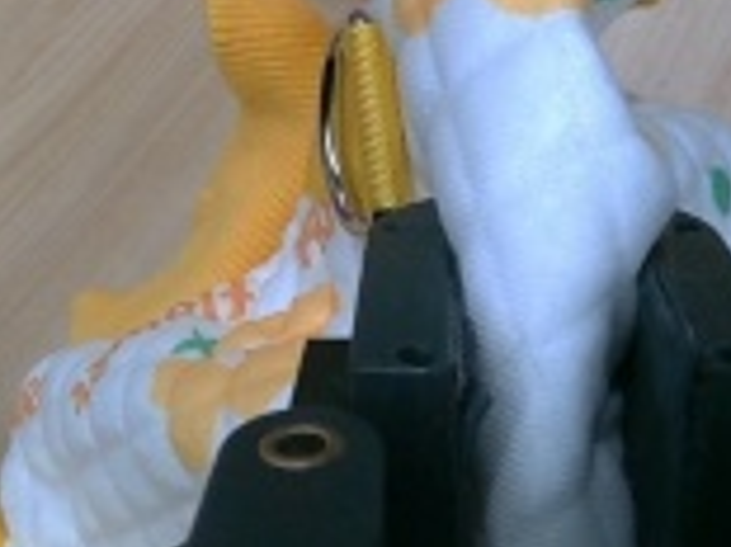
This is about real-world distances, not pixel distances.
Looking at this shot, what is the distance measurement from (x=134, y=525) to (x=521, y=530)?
0.235 ft

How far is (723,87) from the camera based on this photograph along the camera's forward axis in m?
0.29

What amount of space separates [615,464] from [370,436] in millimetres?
28

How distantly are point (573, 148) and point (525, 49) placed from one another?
0.01m

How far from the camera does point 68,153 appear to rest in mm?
314

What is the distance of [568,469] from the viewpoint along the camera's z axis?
0.09 m

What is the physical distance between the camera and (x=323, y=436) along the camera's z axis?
0.244ft

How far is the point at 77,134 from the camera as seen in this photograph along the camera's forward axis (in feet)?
1.03

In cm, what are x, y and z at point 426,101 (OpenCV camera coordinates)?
(0.6, -1.7, 9.7)

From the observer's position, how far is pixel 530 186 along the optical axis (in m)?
0.09

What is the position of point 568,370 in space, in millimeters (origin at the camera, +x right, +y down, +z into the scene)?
(18, 8, 89)

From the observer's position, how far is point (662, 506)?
0.274 feet

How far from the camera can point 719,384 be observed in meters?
0.08

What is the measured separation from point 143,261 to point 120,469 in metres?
0.17

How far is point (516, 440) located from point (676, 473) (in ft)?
0.05

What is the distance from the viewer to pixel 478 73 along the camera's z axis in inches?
3.69

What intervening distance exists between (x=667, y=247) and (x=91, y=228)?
0.24 meters

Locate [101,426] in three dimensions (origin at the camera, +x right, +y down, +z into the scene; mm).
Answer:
(-36, 21, 145)
